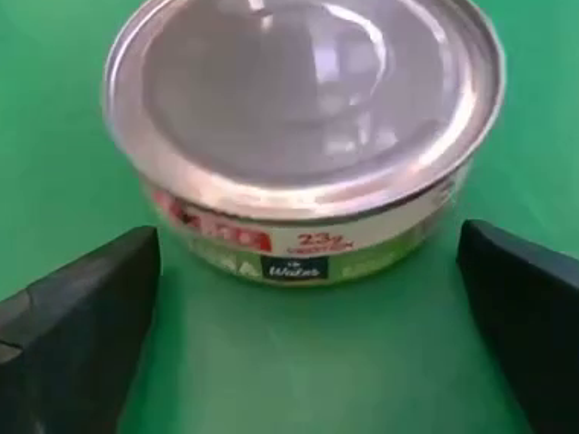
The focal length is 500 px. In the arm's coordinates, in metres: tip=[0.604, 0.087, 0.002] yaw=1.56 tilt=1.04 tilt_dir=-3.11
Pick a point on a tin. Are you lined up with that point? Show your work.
Tin: pixel (303, 99)
Going straight down, the gripper lands at: (318, 243)
Offset right in the image ~ -0.001 m
Offset up in the image ~ 0.018 m
Image right, in the arm's axes = (cos(yaw), sin(yaw)) = (cos(1.56), sin(1.56)) = (0.011, 1.000)
Image up, in the arm's axes = (-sin(yaw), cos(yaw)) = (-1.000, 0.011)
Move = offset right * image right + offset up * image up = -0.001 * (0.011, 1.000) + 0.018 * (-1.000, 0.011) = (-0.018, -0.001) m
New position = tip + move = (0.604, 0.087) + (-0.018, -0.001) = (0.586, 0.086) m
Length of the move = sqrt((-0.018)**2 + (-0.001)**2) = 0.018 m
Lined up (within 0.02 m)? 0.018 < 0.02, so yes
